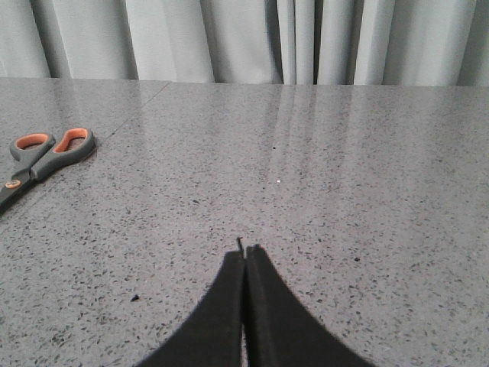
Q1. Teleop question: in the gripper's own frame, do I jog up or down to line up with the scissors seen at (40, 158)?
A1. down

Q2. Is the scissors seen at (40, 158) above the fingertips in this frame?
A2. yes

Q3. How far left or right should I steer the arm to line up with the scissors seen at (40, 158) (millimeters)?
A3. left: 187 mm

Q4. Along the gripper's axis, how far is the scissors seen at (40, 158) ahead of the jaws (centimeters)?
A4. 23.3 cm

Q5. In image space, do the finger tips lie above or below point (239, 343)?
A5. above

